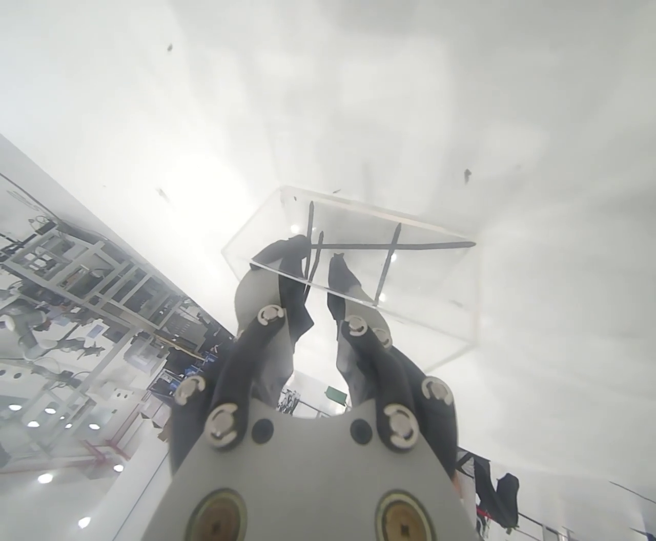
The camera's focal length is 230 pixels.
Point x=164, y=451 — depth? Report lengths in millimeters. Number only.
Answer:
5049
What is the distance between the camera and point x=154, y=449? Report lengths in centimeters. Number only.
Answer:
507.9
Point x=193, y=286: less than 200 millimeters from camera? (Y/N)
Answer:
N
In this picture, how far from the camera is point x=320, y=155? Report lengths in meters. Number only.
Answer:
0.094
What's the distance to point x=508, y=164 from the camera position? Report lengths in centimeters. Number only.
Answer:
7.1
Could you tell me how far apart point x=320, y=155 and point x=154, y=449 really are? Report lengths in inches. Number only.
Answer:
289.8
